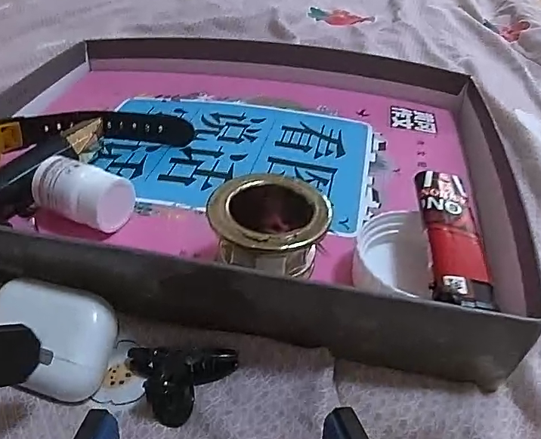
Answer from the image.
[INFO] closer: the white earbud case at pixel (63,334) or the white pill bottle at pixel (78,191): the white earbud case
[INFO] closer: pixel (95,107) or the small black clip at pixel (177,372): the small black clip at pixel (177,372)
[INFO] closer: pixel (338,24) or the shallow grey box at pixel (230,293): the shallow grey box at pixel (230,293)
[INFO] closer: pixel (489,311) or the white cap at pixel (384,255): pixel (489,311)
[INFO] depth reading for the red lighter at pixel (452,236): 164 mm
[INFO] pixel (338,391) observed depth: 154 mm
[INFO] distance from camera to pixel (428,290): 163 mm
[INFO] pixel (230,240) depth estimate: 151 mm
